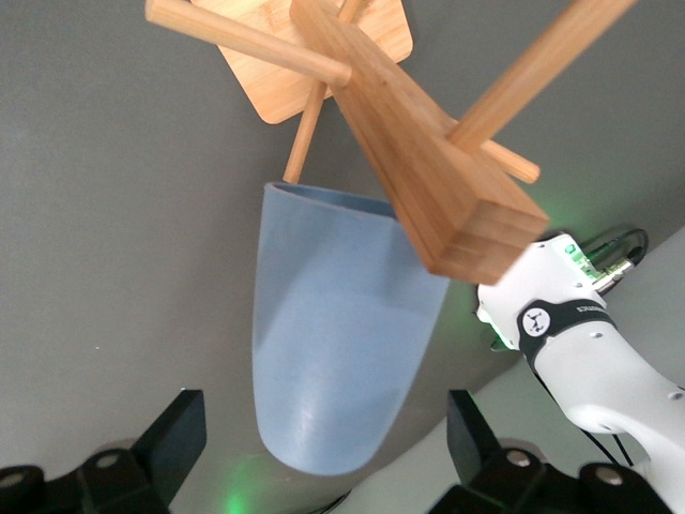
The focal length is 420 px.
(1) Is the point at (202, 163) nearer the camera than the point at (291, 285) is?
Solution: no
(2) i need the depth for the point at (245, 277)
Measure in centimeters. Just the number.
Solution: 53.7
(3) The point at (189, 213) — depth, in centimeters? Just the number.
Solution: 46.0
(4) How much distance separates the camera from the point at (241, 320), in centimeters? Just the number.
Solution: 58.6
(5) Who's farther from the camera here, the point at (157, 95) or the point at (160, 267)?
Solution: point at (160, 267)
